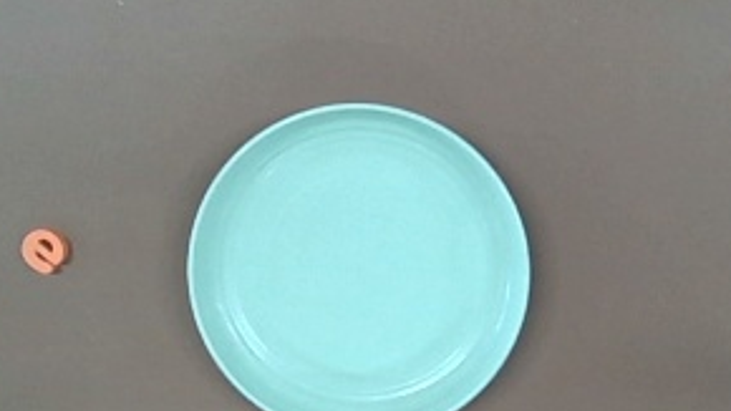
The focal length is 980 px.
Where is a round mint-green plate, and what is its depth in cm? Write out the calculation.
Position in the image: (359, 253)
Edges: (190, 271), (528, 271)
Apparent size = 528 - 190 = 338 px
Actual size: about 19.7 cm
Distance from the camera = focal length * actual size / apparent size = 980 * 19.7 / 338 = 57.1 cm
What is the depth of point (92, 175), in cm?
58.6
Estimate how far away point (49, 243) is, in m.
0.593
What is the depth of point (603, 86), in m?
0.566
